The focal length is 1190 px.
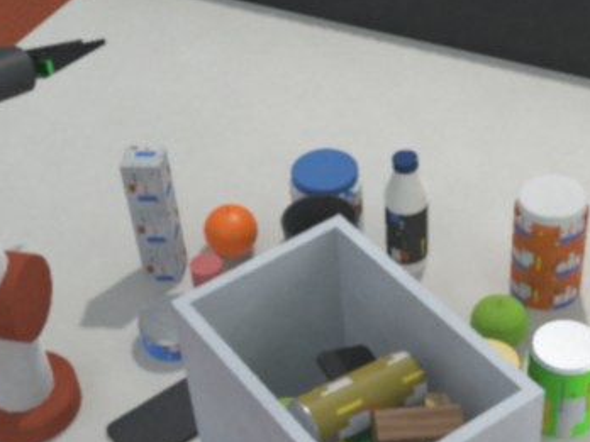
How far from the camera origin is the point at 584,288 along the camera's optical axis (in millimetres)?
1415

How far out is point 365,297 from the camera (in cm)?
121.7

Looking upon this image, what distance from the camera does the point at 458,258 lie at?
1.472m

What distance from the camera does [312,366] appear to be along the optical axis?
51.31 inches

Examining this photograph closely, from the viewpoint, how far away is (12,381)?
49.68 inches

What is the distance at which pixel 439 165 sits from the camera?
5.287ft

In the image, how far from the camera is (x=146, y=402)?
52.16 inches

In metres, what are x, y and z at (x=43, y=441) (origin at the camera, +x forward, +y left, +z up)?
(1.296, 0.276, -0.242)

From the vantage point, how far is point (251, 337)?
1217 millimetres

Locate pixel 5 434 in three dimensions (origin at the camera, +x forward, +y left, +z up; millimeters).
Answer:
(1281, 313, -231)

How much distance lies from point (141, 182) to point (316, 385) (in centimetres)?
30.9

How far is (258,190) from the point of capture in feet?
5.258

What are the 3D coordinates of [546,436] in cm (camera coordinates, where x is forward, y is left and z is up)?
(125.1, -26.4, -22.6)
